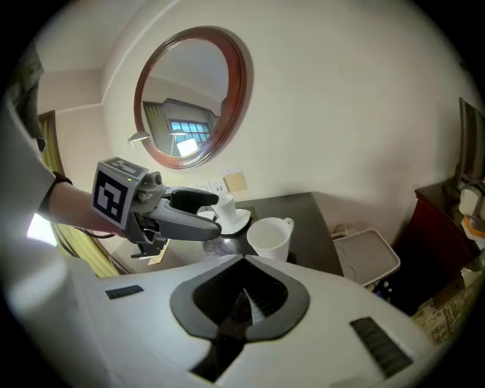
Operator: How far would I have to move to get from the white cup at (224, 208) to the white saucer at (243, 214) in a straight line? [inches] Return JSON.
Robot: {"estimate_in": 4.1}
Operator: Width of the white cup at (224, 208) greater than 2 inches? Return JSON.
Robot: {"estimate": true}
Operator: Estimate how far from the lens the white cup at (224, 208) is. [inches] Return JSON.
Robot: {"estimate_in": 14.4}
